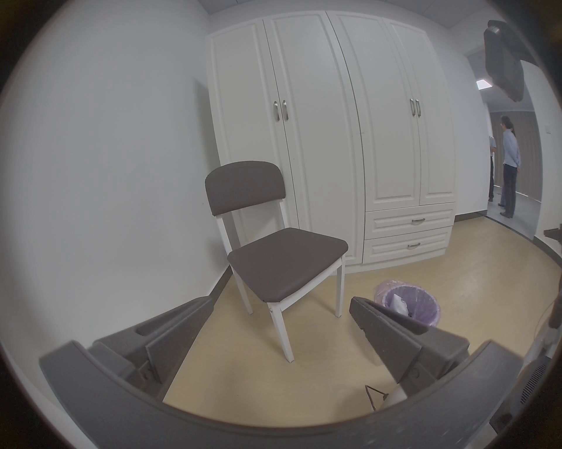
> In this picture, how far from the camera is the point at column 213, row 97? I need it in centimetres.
Roughly 66.9 cm.
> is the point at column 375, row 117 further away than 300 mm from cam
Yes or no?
Yes.
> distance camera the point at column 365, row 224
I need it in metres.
Roughly 0.841 m.
